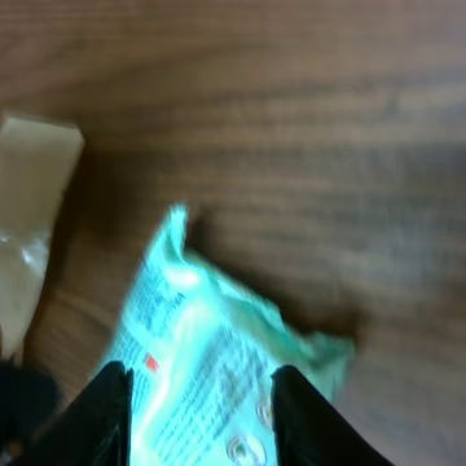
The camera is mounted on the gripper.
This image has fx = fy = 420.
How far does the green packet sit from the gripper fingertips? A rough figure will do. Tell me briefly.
I'd put it at 5cm.
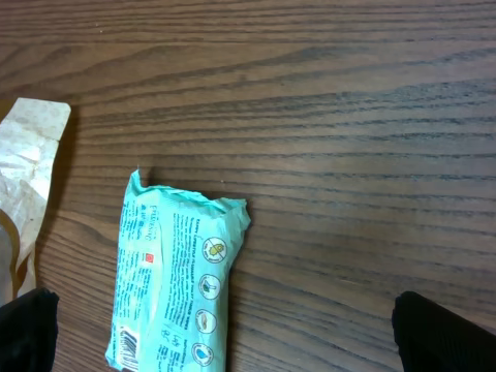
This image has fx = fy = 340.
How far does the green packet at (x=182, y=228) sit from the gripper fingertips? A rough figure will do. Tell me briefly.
I'd put it at 8cm.
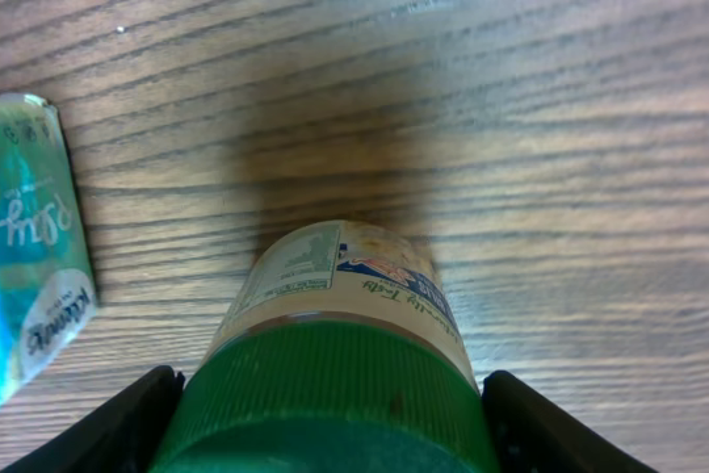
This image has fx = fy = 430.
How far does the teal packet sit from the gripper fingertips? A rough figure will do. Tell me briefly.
I'd put it at 9cm.
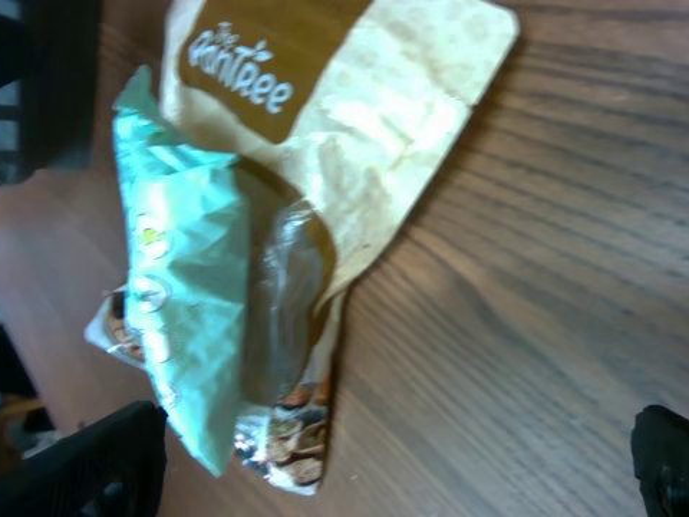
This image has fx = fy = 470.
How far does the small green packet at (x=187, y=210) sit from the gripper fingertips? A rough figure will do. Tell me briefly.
I'd put it at 8cm.
